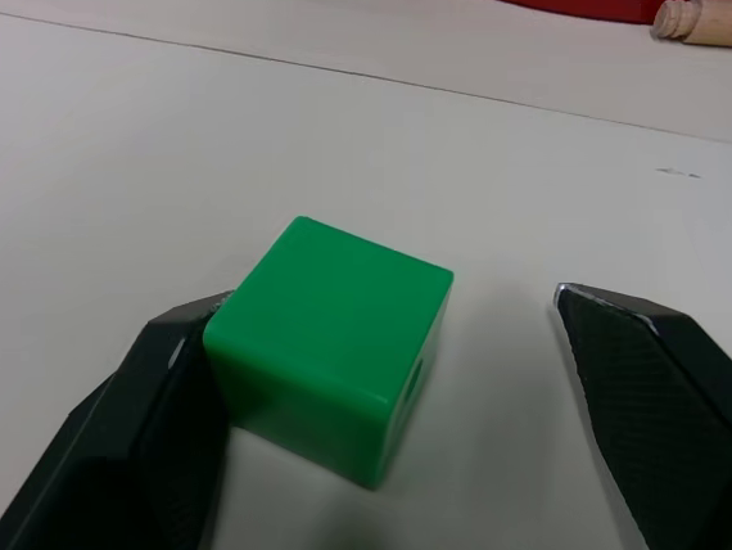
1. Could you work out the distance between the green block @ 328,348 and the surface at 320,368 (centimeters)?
0.3
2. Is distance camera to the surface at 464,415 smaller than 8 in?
Yes
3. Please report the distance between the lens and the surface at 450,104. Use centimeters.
17.1
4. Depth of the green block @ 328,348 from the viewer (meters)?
0.071
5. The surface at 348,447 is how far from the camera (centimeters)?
7.7
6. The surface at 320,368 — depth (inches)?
2.7
